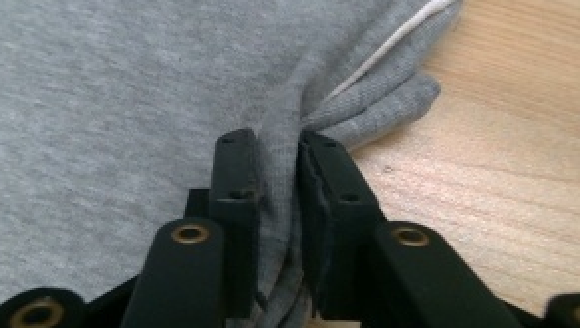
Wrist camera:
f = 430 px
Query: How far is the grey garment at 36,96 from where the picture was taken?
Result: About 4.1 inches
Query: Find the real distance, not the image one, between the spot at 28,10 and the spot at 435,156.
Result: About 4.8 inches
Query: Estimate, in the real 3D scene, the distance from the grey garment at 36,96 to the spot at 38,20.
Result: About 1.0 inches
Query: Out of the spot at 296,217 and the spot at 435,156, which is closer in?
Result: The spot at 296,217
Query: Depth reading at the spot at 28,10?
Result: About 4.5 inches
